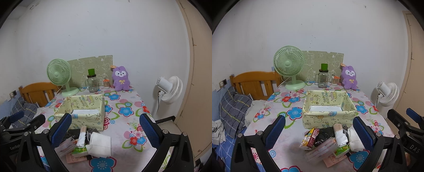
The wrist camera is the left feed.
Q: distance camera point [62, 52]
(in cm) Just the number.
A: 65.5
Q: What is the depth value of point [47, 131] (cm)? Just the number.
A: 6.0
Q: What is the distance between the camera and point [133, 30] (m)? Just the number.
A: 0.563
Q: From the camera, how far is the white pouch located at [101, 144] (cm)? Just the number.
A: 21.6
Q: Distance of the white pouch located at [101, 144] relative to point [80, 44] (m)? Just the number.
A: 0.753
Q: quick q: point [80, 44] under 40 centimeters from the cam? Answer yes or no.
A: No
